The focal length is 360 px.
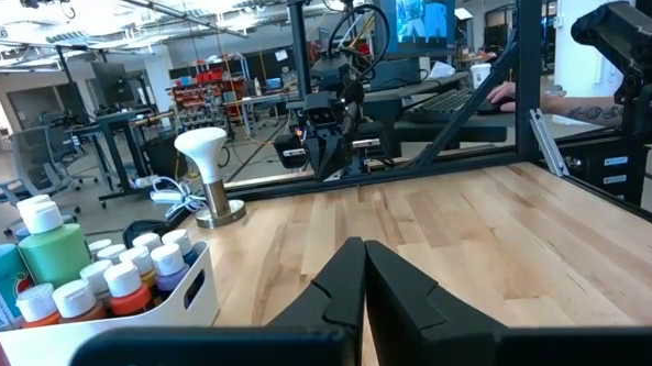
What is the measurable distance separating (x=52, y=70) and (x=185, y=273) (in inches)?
176.93

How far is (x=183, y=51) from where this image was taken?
397.4cm

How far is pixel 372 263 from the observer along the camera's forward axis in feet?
0.288

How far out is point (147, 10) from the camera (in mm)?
3833

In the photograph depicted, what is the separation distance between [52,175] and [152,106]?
118.7 cm

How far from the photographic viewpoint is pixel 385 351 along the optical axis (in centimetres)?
7.8

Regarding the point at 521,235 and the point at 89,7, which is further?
the point at 89,7

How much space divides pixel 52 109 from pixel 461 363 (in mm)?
4718

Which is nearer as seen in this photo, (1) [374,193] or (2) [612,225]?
(2) [612,225]

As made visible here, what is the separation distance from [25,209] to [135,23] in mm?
4338

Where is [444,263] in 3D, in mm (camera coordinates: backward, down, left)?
(-353, 81, -119)

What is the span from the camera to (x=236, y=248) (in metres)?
0.445

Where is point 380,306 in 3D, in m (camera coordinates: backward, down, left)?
(-0.081, 0.028, -0.013)

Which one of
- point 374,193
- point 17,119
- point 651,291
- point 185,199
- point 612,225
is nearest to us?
point 651,291

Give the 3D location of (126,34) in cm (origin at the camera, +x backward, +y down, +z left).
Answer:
(-389.2, -160.7, 215.5)

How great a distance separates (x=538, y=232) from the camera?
372 millimetres

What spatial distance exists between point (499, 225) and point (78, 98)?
4.511 m

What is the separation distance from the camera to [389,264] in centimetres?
8.5

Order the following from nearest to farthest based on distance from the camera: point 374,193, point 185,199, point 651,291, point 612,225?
1. point 651,291
2. point 612,225
3. point 374,193
4. point 185,199

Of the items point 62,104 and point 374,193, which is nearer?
point 374,193

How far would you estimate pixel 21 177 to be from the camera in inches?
130.06

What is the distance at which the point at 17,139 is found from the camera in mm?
3291

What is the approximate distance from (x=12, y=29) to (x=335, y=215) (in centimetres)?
480.9
